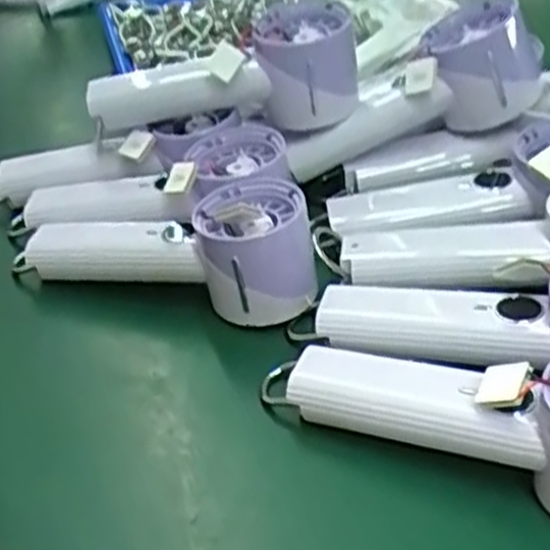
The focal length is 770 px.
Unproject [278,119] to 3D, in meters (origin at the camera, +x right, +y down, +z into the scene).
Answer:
(0.002, -0.101, 0.511)

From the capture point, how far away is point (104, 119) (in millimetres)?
500

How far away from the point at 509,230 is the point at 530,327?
9.3cm

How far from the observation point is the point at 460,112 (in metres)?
0.51

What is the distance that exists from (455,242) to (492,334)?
0.291ft

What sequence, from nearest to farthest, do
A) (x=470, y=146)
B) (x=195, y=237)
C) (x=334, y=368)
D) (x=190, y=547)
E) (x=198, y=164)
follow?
(x=190, y=547), (x=334, y=368), (x=195, y=237), (x=198, y=164), (x=470, y=146)

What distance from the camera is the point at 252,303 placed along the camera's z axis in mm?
422

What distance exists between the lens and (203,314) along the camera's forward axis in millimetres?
451

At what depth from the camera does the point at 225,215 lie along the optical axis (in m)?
0.43

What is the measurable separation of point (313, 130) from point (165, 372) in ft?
0.64

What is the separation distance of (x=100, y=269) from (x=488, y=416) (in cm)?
24.6

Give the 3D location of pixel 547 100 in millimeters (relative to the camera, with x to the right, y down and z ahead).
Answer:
(174, -111, 519)

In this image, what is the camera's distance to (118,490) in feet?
1.17

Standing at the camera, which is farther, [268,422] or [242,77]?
[242,77]

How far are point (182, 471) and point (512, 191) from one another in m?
0.26

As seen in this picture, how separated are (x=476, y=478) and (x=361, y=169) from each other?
241mm

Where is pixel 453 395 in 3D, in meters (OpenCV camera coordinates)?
(0.079, 0.054, 0.348)

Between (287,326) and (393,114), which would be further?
(393,114)

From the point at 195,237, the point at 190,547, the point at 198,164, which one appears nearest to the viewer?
the point at 190,547

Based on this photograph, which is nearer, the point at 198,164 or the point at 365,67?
the point at 198,164

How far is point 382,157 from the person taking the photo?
1.742 feet

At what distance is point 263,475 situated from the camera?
362 millimetres

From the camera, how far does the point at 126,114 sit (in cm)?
48.6
